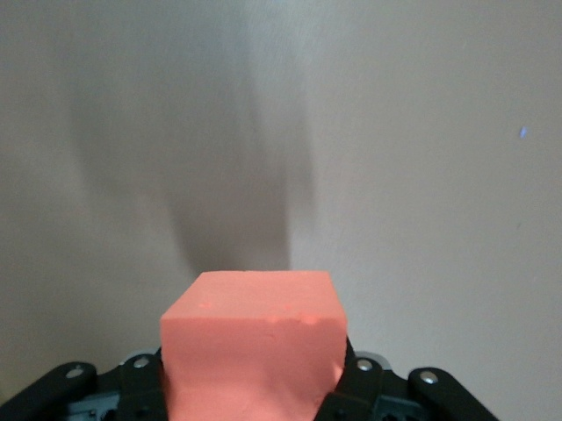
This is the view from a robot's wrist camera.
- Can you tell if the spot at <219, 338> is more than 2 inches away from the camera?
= Yes
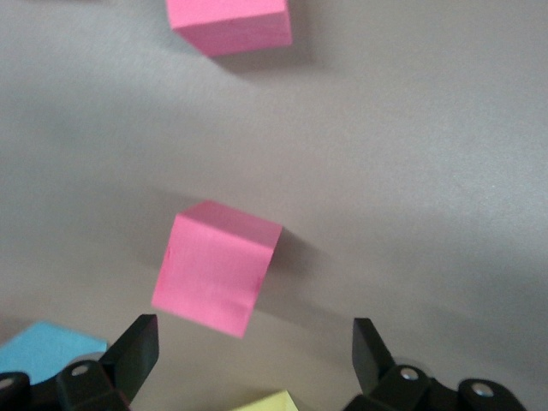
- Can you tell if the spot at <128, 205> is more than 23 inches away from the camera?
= No
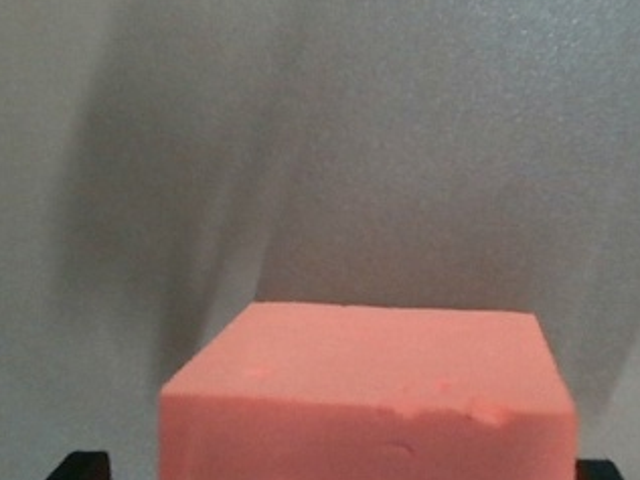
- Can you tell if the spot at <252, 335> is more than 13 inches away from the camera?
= No
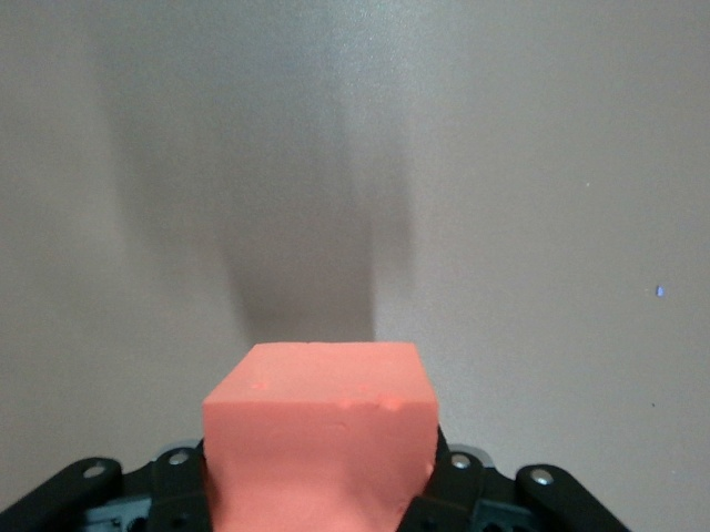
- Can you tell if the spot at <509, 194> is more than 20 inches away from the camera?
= No
